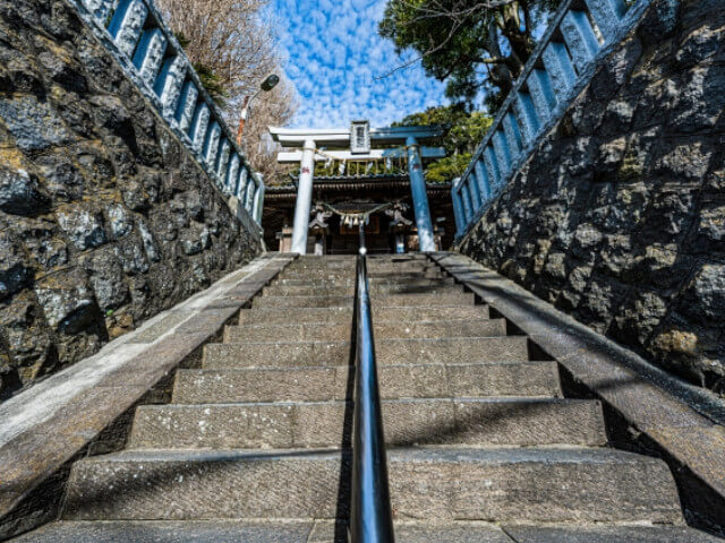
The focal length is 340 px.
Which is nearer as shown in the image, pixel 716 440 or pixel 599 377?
pixel 716 440

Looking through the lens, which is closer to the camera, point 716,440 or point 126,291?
point 716,440

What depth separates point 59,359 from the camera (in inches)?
76.1

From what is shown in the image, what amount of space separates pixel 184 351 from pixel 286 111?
19.5 meters

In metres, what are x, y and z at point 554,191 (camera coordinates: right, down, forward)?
(1.65, -0.69, 2.95)

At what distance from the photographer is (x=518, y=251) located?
3422 millimetres

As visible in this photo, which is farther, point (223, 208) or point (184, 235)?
point (223, 208)

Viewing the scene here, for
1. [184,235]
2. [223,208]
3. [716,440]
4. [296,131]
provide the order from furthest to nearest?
[296,131]
[223,208]
[184,235]
[716,440]

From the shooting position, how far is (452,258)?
4.76 meters

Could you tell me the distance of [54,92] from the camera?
86.2 inches

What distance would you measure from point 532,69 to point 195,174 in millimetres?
3712

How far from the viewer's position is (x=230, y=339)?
103 inches

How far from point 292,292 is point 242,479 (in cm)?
235

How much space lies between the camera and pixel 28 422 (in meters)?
1.51

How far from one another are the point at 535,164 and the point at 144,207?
3571 millimetres

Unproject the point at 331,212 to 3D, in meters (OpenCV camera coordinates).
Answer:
(-0.95, -1.81, 10.48)

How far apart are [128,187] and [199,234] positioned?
92 centimetres

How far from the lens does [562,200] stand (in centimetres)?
282

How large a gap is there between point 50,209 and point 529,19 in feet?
37.1

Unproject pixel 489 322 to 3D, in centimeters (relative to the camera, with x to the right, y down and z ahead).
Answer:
(96, 39, 260)

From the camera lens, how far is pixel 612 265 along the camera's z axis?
221 cm

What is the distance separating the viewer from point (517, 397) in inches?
74.7

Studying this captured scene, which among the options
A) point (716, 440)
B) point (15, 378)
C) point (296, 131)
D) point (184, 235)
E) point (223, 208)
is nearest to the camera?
point (716, 440)
